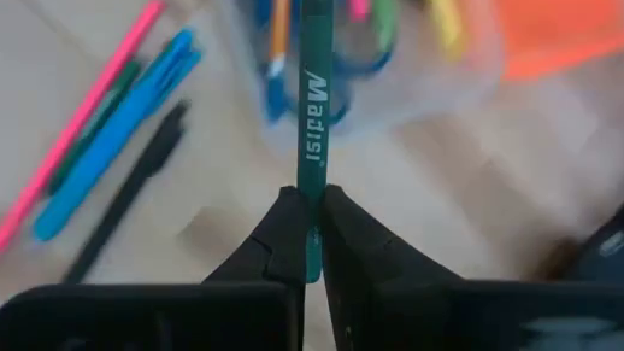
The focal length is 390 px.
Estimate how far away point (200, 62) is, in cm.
21.8
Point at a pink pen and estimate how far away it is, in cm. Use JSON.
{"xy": [75, 123], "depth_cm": 20.5}
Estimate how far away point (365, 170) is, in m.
0.239
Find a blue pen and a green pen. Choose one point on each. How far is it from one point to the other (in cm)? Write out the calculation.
Blue pen: pixel (118, 134), depth: about 20.4 cm
Green pen: pixel (312, 86), depth: about 9.2 cm
Offset across the image: about 8.9 cm
Depth offset = 20.4 - 9.2 = 11.2 cm
Distance = sqrt(offset across the image^2 + depth offset^2) = sqrt(8.9^2 + 11.2^2) = 14.3 cm
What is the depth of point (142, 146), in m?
0.216
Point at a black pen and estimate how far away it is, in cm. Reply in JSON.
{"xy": [129, 200], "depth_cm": 21.3}
